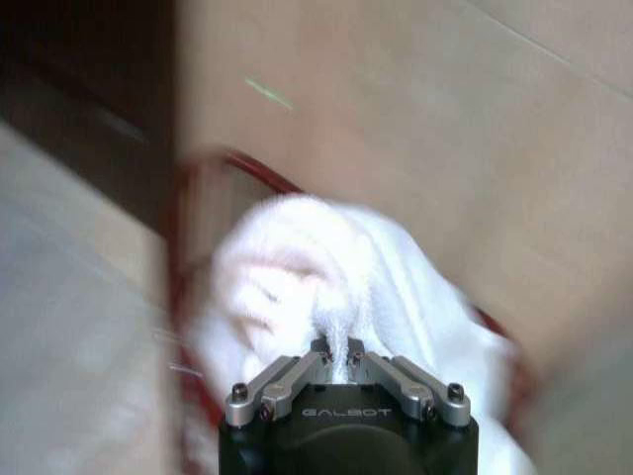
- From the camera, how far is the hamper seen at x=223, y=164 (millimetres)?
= 382
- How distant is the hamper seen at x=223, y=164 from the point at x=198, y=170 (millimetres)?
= 31
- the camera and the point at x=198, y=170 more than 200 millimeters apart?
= Yes.
